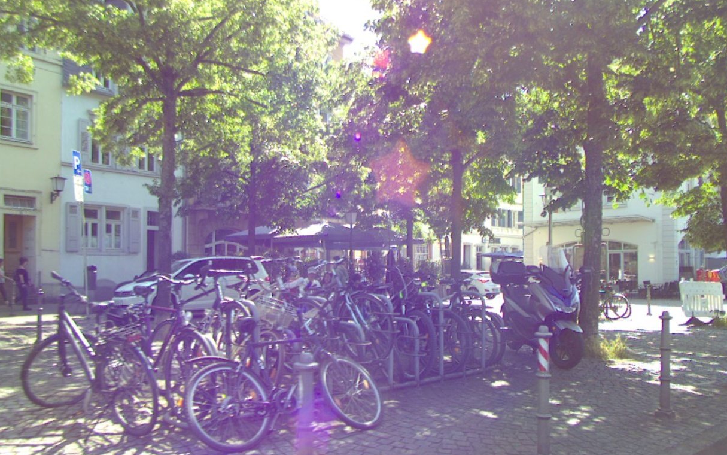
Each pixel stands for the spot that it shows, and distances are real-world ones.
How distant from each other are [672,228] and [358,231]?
1900 centimetres

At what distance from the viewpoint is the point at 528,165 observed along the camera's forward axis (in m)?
9.77

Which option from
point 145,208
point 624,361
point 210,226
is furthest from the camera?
point 210,226

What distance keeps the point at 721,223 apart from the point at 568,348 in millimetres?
9408

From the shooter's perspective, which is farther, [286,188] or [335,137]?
[286,188]

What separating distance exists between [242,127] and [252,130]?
21 cm

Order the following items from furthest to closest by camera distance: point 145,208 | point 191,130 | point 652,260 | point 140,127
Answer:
point 652,260
point 145,208
point 140,127
point 191,130

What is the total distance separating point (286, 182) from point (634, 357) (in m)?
12.4

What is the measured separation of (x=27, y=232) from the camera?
67.3 ft

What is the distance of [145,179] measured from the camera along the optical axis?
79.0 feet

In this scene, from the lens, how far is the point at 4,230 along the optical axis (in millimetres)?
20302

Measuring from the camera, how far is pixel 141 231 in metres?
23.8

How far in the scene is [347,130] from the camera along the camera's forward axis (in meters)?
9.94

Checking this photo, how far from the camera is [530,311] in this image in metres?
8.17

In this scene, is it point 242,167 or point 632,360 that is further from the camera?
point 242,167

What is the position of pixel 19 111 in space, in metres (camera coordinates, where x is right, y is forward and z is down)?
(-12.34, 20.51, -4.03)

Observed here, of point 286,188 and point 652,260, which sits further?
point 652,260

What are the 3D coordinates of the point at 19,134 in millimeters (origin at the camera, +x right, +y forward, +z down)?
(-12347, 20502, -3233)

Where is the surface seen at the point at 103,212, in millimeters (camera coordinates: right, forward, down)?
(-10184, 22461, -559)

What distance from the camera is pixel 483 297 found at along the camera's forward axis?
22.8 ft

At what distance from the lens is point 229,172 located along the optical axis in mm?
20672

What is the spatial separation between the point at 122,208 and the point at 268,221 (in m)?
6.79

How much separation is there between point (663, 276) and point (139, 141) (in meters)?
30.2
